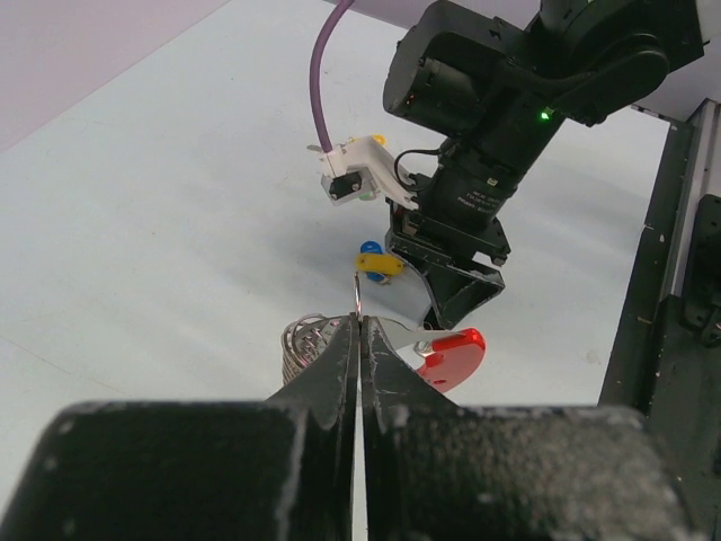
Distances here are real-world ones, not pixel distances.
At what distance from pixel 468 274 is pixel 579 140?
36.6 centimetres

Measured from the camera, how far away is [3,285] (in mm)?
421

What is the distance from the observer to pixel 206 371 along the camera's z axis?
1.273ft

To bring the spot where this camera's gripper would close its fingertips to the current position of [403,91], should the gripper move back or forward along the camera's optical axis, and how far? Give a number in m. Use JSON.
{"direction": "forward", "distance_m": 0.111}

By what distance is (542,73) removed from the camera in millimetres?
250

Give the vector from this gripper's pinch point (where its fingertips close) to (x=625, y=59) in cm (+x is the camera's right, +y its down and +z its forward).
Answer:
(13.6, -12.8, 7.4)

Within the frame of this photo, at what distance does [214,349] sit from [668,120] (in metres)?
0.688

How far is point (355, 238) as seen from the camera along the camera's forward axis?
0.474 meters

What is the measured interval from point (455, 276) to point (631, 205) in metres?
0.313

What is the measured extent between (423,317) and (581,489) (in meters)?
0.401

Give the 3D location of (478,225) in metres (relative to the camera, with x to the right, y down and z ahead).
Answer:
(0.086, -0.036, 0.332)

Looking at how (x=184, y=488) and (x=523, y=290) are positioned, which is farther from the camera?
(x=523, y=290)

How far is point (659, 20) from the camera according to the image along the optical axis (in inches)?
8.61

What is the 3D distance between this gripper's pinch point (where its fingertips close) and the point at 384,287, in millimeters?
295

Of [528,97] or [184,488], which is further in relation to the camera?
[528,97]

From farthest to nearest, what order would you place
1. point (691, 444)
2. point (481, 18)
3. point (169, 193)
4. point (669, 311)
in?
point (169, 193), point (669, 311), point (691, 444), point (481, 18)

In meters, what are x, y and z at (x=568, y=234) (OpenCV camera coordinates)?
(0.230, -0.044, 0.493)

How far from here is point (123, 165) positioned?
0.513m

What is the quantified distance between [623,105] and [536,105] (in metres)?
0.047

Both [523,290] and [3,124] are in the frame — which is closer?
[523,290]

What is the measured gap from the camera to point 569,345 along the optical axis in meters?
0.422

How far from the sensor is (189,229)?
46.9cm

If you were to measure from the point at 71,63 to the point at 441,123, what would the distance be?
511 mm

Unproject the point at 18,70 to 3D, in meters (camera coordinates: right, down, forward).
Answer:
(-0.388, -0.228, 0.489)

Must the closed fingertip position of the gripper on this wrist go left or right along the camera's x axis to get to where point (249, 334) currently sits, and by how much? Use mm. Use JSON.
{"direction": "left", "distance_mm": 105}

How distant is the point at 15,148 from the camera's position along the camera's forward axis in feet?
1.698

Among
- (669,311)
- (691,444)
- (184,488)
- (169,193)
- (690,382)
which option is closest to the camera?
(184,488)
